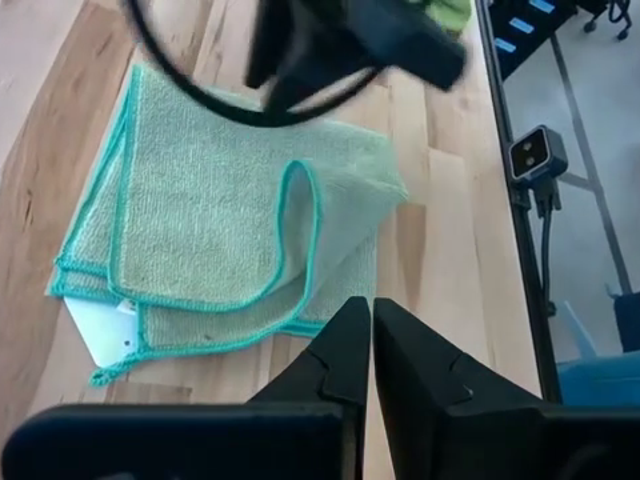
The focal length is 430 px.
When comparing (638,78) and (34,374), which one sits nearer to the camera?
(34,374)

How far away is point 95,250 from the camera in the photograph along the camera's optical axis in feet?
0.854

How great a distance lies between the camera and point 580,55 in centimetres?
270.9

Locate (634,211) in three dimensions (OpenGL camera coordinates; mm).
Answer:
(1636, 149, -2167)

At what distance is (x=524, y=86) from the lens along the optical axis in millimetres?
2267

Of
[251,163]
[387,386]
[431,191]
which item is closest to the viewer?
[387,386]

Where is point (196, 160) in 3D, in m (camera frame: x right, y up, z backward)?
(-0.087, 0.056, -0.312)

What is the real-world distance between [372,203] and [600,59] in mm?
3277

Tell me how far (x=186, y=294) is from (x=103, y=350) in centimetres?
5.4

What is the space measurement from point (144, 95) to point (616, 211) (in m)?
2.415

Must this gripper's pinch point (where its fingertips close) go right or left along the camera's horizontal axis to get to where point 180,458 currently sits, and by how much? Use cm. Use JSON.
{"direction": "left", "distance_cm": 2.6}

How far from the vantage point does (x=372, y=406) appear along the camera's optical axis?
0.282m

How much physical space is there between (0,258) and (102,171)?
3.01 inches

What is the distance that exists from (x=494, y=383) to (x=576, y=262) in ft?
6.733

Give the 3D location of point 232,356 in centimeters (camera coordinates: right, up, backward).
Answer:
(-5.3, -7.1, -26.4)

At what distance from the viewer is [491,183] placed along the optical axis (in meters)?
0.427

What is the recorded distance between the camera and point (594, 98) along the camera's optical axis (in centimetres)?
253.1

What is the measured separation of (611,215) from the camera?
6.778ft

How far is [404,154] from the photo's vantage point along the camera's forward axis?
0.397 meters

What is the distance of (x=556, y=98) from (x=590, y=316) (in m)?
1.305

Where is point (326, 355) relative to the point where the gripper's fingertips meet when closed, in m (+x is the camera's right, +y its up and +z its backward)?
(-0.014, 0.001, 0.036)

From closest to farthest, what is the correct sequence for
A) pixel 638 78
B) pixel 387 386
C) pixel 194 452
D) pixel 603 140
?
pixel 194 452, pixel 387 386, pixel 603 140, pixel 638 78

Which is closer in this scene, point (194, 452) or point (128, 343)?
point (194, 452)

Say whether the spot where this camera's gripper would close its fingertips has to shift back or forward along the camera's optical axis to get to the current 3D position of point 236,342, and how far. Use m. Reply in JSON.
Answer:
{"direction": "forward", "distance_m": 0.157}

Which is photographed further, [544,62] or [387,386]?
[544,62]

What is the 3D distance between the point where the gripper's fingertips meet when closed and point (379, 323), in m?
0.018

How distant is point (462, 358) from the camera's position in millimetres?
72
